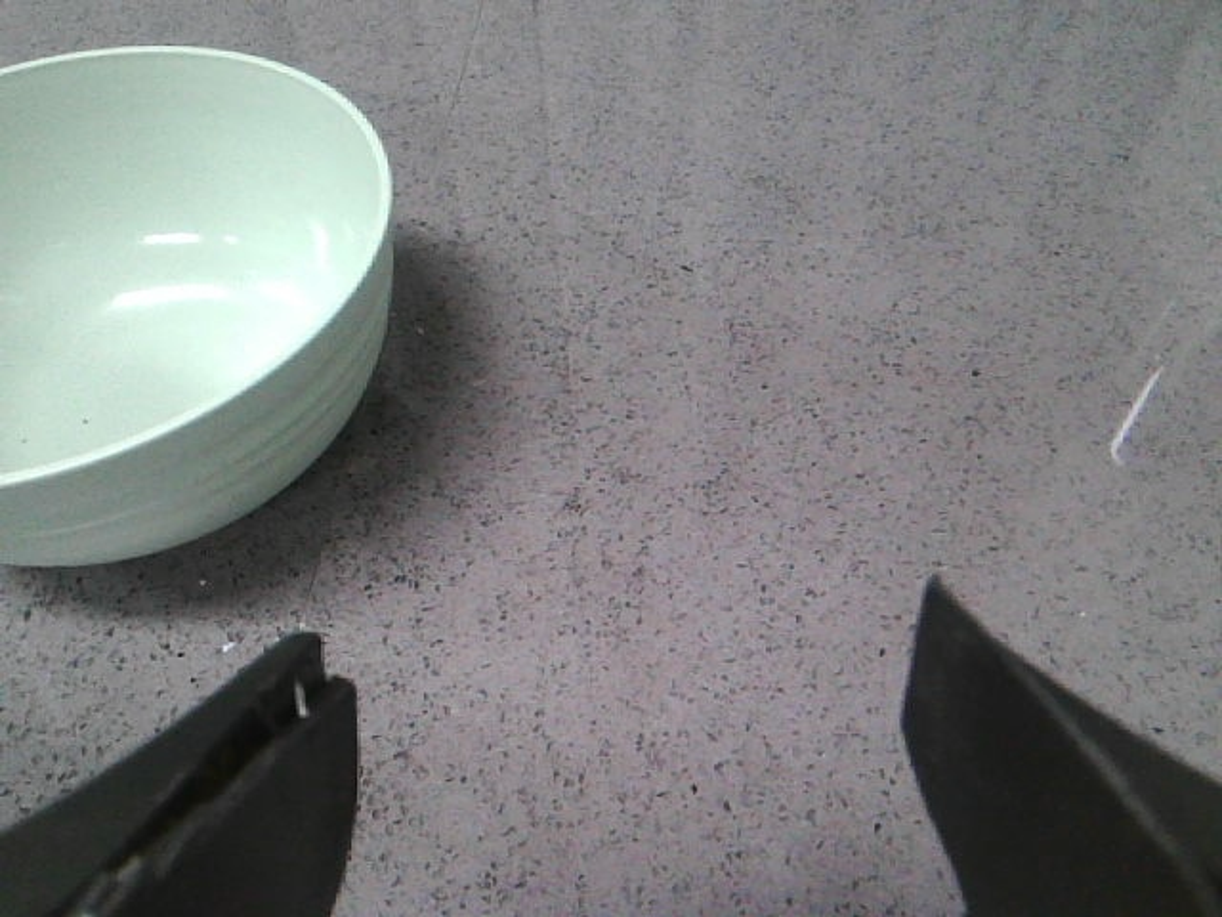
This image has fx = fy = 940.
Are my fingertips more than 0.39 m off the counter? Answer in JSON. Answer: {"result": false}
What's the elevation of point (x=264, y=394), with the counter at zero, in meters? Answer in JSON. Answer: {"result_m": 0.09}
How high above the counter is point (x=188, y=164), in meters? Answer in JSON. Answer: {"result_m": 0.05}
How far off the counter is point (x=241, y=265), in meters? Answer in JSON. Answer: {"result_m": 0.02}
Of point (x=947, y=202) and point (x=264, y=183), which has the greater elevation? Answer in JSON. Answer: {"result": "point (x=264, y=183)"}
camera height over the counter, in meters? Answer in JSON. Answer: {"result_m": 0.27}
